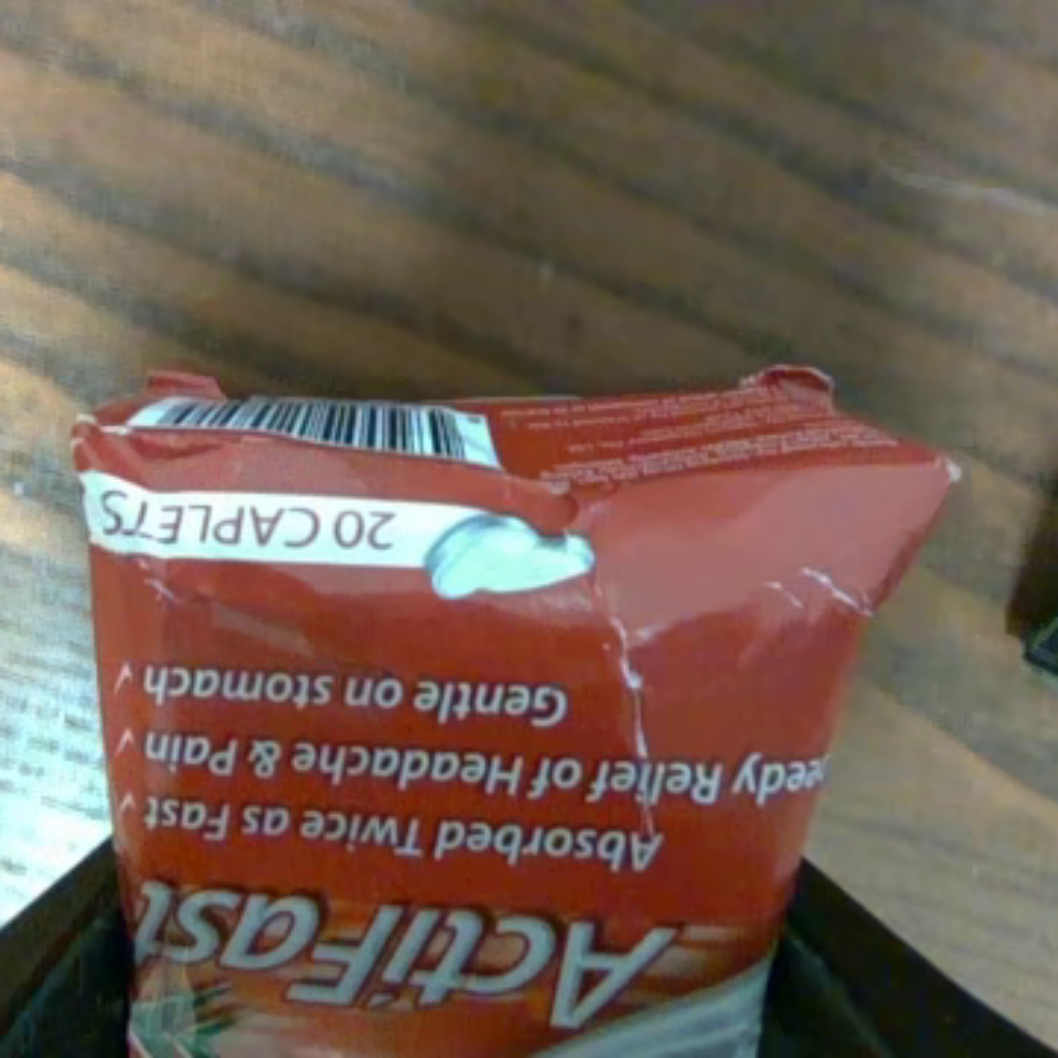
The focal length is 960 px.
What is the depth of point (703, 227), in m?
0.106
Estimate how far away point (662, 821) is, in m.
0.072
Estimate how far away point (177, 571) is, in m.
0.072
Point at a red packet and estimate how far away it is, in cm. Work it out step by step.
Position in the image: (483, 615)
Edge pixels: (103, 719), (835, 712)
Apparent span = √((835 − 103)² + (719 − 712)²) = 732 px
Real span ≈ 5.6 cm
Depth = focal length × real span ÷ apparent span = 960 × 5.6 ÷ 732 = 7.3 cm
